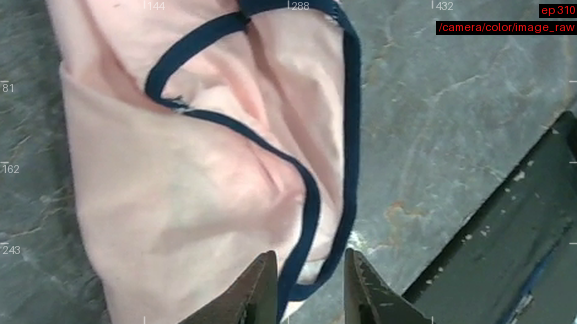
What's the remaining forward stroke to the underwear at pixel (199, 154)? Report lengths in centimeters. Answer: 5.8 cm in the pointing direction.
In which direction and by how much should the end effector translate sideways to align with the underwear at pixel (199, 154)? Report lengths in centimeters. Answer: 4.5 cm to the left or so.
